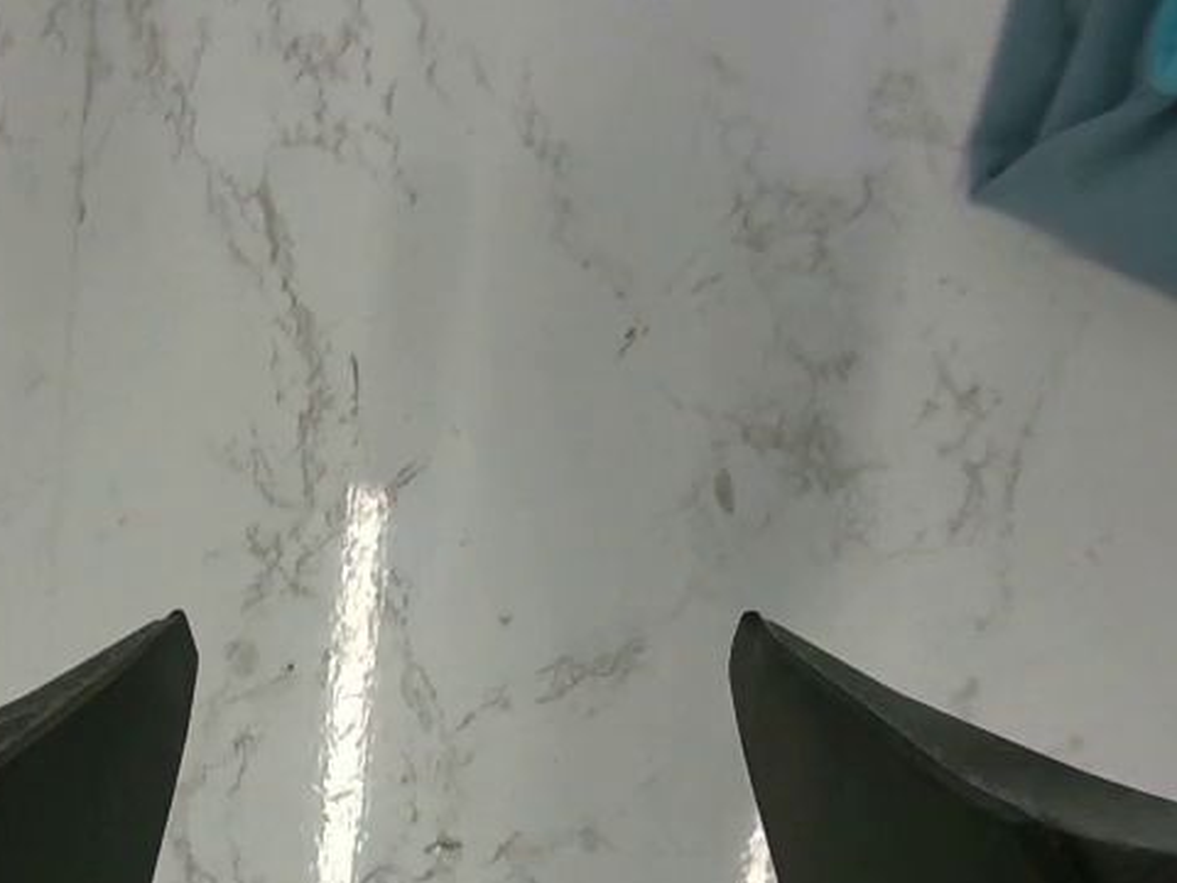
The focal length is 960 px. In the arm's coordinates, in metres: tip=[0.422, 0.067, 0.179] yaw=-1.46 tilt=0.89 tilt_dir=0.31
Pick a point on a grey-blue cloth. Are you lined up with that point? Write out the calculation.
Grey-blue cloth: at (1143, 177)
Spot straight below the gripper: (588, 572)
Error right in the picture ≈ 0.144 m
Error up in the picture ≈ 0.101 m
Picture right, in the arm's axes = (cos(yaw), sin(yaw)) = (cos(-1.46), sin(-1.46)) = (0.111, -0.994)
Picture up, in the arm's axes = (-sin(yaw), cos(yaw)) = (0.994, 0.111)
Move = error right × picture right + error up × picture up = 0.144 × (0.111, -0.994) + 0.101 × (0.994, 0.111) = (0.116, -0.132) m
New position = tip + move = (0.422, 0.067) + (0.116, -0.132) = (0.538, -0.065) m
Length of the move = √(0.116² + (-0.132)²) = 0.176 m
Lined up (within 0.02 m)? 0.176 ≥ 0.02, so no
